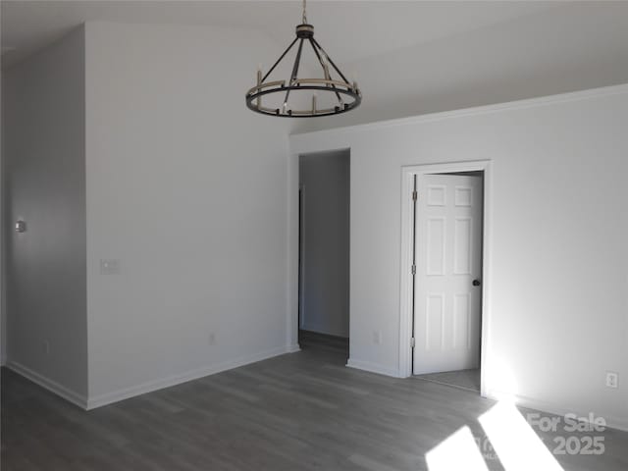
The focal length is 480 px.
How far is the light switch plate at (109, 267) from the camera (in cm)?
411.3
